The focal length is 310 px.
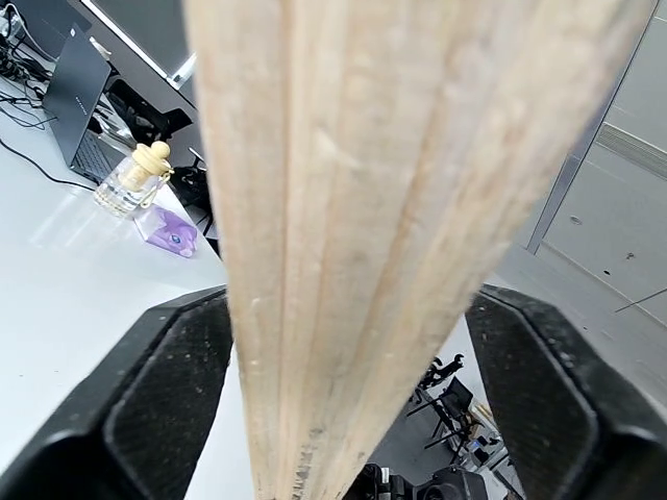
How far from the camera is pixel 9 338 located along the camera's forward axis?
0.319m

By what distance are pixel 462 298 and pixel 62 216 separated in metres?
0.711

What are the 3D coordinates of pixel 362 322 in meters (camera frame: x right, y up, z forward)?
(0.004, -0.011, 0.065)

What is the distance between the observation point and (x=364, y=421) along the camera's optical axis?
0.089 metres

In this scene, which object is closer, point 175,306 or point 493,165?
point 493,165

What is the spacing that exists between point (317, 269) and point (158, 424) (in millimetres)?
40

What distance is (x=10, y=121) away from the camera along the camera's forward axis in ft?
2.114

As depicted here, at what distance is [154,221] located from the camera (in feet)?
2.372

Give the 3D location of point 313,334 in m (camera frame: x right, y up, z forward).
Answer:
(-0.007, -0.014, 0.069)

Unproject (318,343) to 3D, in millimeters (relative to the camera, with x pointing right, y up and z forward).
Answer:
(-6, -16, 70)

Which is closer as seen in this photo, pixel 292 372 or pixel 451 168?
pixel 451 168

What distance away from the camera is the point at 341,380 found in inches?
3.02

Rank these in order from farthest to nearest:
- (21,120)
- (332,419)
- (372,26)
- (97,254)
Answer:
(21,120) > (97,254) > (332,419) > (372,26)

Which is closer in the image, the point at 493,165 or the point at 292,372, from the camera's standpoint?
the point at 493,165

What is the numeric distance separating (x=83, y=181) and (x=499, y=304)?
89.6 cm

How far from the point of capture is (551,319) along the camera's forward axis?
0.212ft

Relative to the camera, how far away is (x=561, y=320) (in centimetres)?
6.4

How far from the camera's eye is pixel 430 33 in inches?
1.39

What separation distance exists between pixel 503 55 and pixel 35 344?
0.471 m

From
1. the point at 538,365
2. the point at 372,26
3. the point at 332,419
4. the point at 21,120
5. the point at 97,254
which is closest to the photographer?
the point at 372,26

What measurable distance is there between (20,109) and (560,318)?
3.552 ft

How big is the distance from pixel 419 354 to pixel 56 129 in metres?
1.023

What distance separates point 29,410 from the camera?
0.929ft
